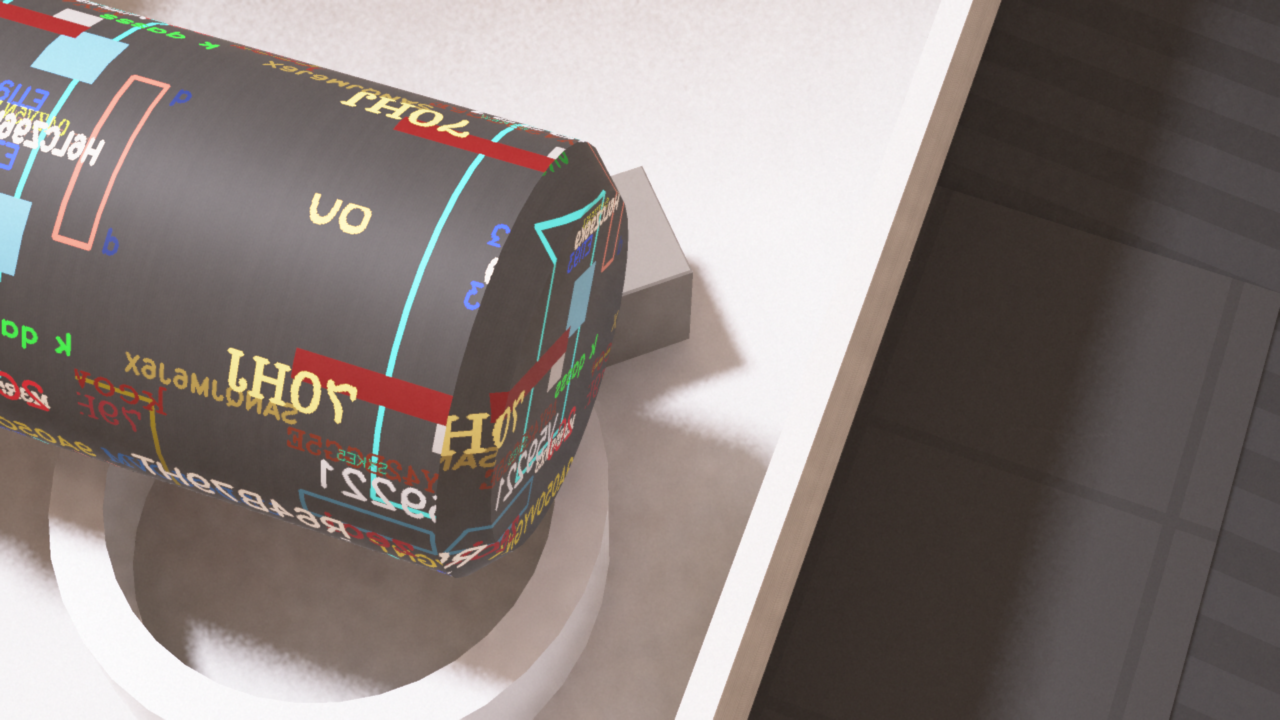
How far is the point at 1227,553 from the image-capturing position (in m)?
0.374

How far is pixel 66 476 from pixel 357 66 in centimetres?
11.3

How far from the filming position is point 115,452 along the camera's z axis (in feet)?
1.024

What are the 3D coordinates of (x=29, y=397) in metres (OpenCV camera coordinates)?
(-0.091, 0.006, 0.308)

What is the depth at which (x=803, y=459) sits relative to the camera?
29.8 cm

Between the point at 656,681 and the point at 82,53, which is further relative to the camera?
the point at 656,681

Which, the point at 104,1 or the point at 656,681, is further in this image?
the point at 104,1

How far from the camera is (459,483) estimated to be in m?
0.291

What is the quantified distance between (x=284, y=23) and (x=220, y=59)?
0.116 m

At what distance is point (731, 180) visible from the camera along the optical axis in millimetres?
407

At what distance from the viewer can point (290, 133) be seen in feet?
0.976

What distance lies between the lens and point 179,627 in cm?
36.1

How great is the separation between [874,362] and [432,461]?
128 mm

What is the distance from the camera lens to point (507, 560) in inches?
14.48

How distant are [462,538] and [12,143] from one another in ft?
0.284

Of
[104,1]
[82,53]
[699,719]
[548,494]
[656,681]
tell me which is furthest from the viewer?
[104,1]

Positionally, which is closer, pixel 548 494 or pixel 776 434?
pixel 548 494

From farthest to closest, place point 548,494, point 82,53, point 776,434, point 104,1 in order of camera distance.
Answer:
point 104,1 → point 776,434 → point 548,494 → point 82,53

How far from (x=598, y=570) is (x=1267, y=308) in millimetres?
144

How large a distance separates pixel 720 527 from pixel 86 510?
0.110 metres

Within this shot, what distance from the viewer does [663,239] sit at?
37.0 cm

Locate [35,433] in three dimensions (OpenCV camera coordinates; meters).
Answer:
(-0.093, 0.011, 0.319)

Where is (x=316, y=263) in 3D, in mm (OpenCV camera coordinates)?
(-45, -13, 288)
